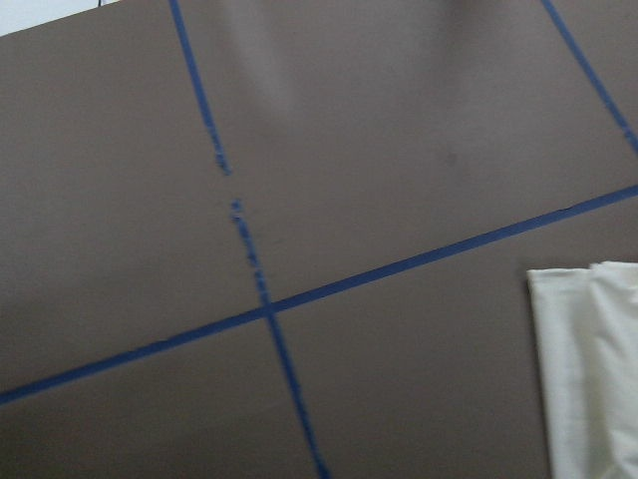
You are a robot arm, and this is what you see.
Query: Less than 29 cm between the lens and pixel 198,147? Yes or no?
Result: no
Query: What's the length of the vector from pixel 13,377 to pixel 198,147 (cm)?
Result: 28.2 cm
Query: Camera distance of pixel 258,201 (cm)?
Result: 46.5 cm
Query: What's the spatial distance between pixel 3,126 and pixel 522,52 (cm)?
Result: 57.1 cm
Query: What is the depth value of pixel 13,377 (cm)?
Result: 43.1 cm
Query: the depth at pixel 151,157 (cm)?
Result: 48.7 cm
